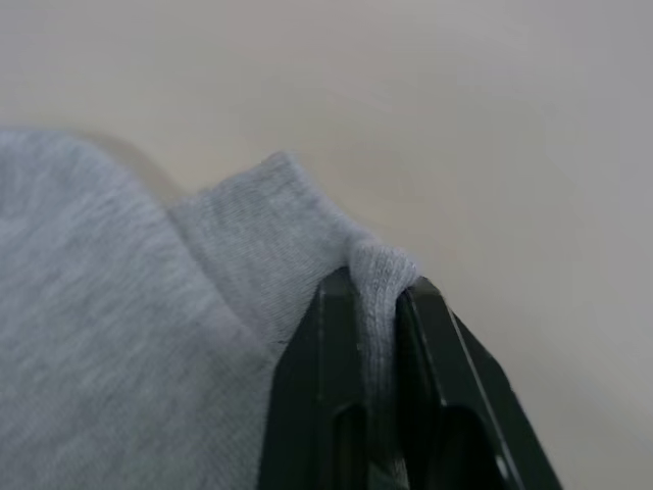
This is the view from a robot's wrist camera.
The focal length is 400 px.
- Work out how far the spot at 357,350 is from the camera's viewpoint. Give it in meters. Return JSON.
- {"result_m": 0.063}
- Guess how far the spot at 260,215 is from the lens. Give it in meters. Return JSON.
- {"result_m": 0.100}
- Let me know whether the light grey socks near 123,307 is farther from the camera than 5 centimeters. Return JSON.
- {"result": true}
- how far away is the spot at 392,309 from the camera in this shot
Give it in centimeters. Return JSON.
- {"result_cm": 7.4}
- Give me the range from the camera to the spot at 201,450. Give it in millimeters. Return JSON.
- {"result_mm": 73}
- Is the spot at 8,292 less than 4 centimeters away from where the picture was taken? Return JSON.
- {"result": false}
